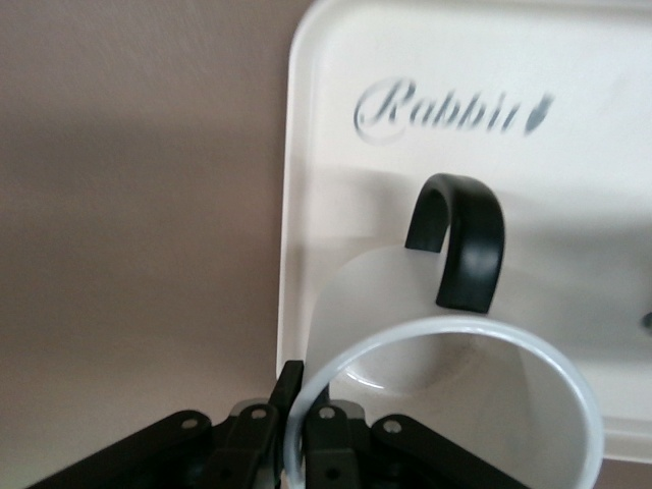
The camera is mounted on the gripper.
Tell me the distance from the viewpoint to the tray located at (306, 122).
Approximately 180 mm.
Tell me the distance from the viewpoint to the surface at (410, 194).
Approximately 188 mm.
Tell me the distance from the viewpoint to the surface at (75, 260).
Approximately 214 mm.
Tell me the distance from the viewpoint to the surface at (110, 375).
Approximately 237 mm.
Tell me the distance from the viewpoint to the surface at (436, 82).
Approximately 172 mm.
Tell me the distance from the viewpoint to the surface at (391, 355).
Approximately 194 mm.
